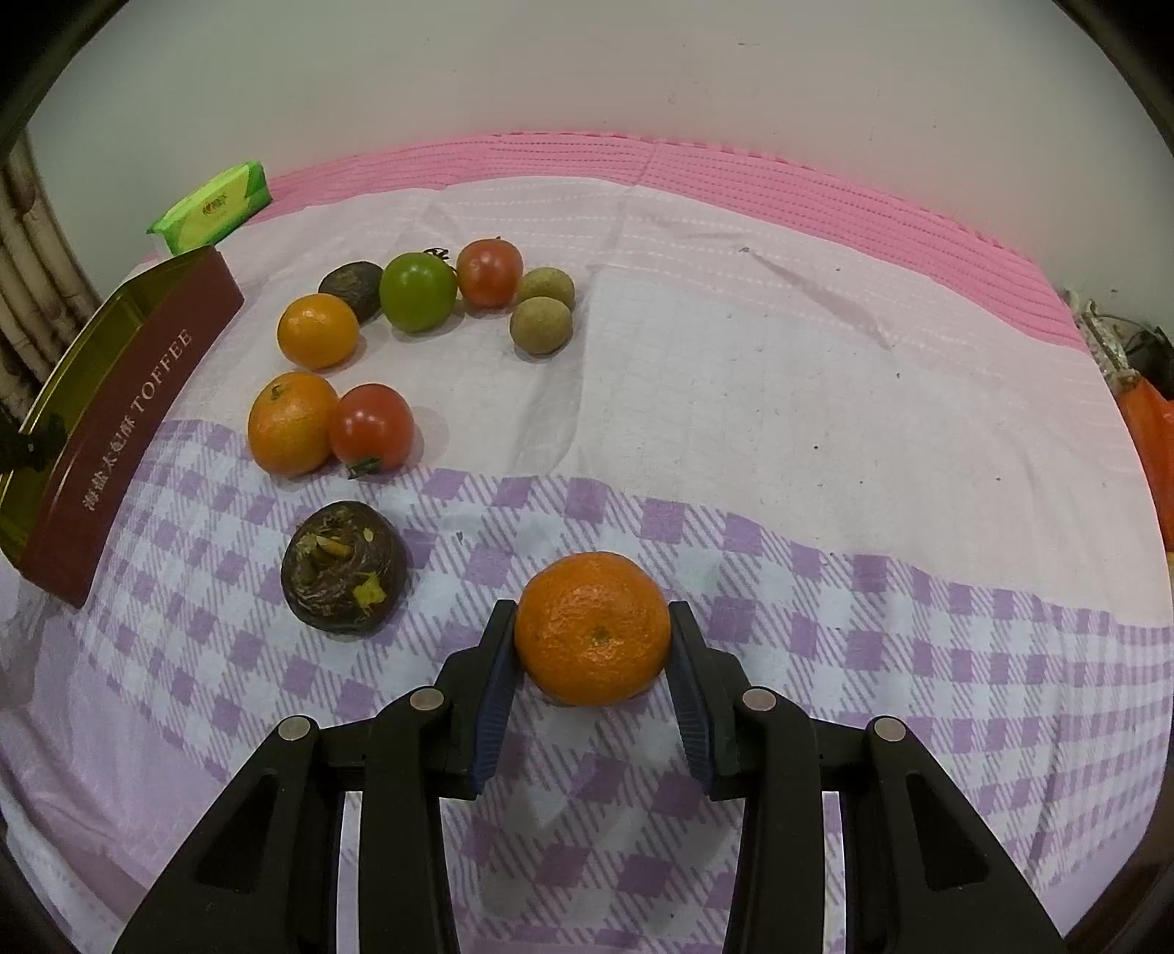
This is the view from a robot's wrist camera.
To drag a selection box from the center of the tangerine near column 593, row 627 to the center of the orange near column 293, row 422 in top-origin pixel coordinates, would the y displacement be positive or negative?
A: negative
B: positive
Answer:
A
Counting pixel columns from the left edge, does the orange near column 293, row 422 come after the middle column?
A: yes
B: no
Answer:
B
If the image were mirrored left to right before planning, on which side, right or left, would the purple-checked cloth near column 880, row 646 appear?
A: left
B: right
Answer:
A
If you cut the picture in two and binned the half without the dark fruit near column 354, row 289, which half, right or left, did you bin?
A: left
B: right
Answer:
B
